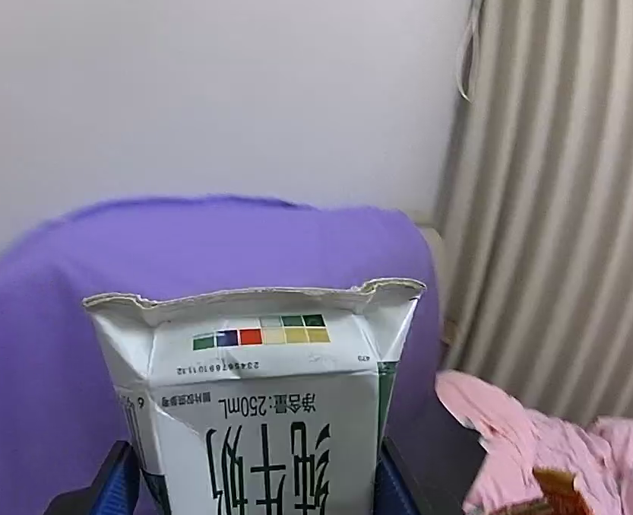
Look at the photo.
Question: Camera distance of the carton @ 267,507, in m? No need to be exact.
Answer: 0.10 m.

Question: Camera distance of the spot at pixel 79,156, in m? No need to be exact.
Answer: 0.30 m.

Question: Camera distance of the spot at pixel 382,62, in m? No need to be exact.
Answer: 0.86 m.

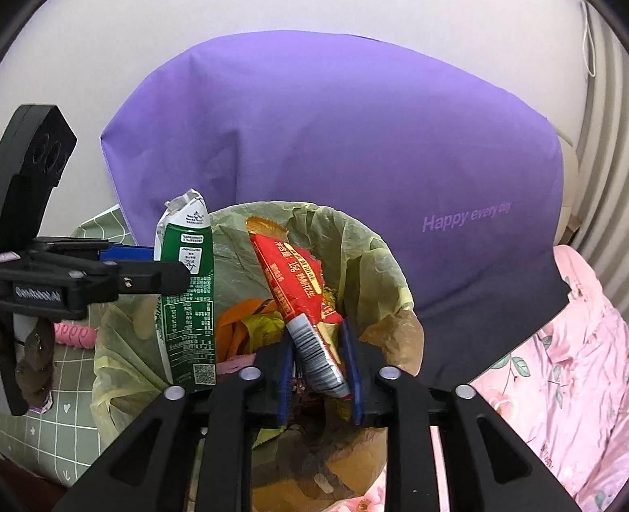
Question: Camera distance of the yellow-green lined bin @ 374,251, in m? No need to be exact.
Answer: 0.15 m.

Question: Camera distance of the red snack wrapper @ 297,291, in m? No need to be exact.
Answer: 0.10 m.

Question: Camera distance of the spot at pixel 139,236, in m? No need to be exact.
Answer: 0.27 m.

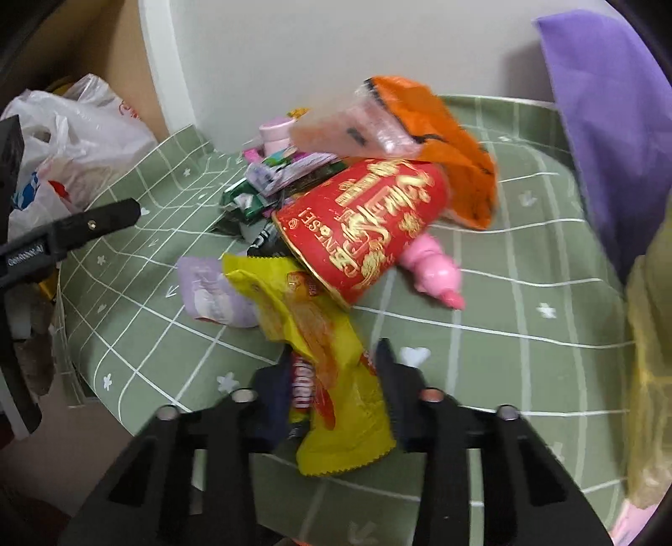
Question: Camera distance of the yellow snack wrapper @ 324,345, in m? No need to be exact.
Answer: 0.11 m.

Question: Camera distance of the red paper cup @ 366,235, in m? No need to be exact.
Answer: 0.11 m.

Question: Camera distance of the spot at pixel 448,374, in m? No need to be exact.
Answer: 0.12 m.

